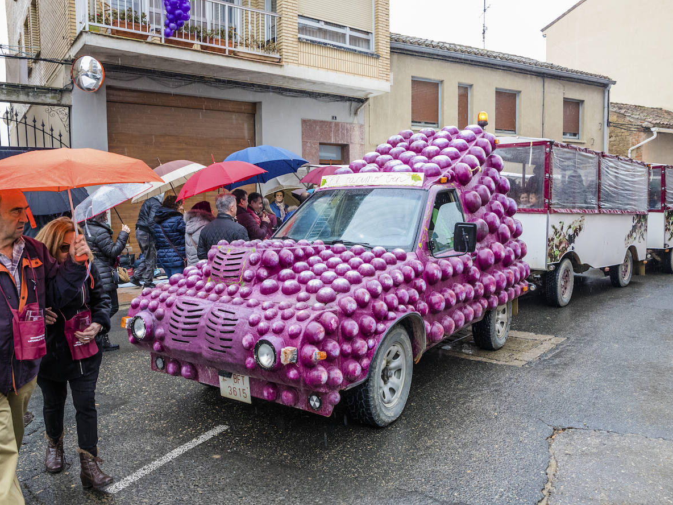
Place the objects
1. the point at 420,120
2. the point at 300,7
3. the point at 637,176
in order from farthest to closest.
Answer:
the point at 420,120
the point at 300,7
the point at 637,176

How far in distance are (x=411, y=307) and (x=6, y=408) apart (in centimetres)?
269

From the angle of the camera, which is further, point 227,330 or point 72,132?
point 72,132

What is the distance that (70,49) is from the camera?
11.9 meters

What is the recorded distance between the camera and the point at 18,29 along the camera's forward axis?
18.4m

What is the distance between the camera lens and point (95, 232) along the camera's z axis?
20.8 feet

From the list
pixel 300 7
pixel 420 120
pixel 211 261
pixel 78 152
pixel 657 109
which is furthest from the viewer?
pixel 657 109

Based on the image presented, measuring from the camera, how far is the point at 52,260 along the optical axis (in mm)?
3266

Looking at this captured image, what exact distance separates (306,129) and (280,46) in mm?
2373

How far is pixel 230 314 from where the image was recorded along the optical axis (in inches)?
152

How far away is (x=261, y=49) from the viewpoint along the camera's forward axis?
14.1 m

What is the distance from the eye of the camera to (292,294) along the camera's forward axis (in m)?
3.99

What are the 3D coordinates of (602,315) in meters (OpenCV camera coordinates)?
(4.02, 0.96, 8.31)

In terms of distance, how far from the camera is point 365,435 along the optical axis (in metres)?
4.11

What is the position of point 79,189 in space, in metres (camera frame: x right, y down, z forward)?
(-3.11, -0.77, 6.85)

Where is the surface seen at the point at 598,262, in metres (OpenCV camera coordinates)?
(4.62, 0.18, 9.70)

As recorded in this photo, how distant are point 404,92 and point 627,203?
8.54 m

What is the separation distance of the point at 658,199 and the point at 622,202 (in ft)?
9.60

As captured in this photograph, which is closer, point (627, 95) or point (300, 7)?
point (300, 7)

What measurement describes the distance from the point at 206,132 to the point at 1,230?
1145 cm

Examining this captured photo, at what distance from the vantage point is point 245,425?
14.3ft

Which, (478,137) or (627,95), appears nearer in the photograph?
(478,137)

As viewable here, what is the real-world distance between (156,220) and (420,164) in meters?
4.21
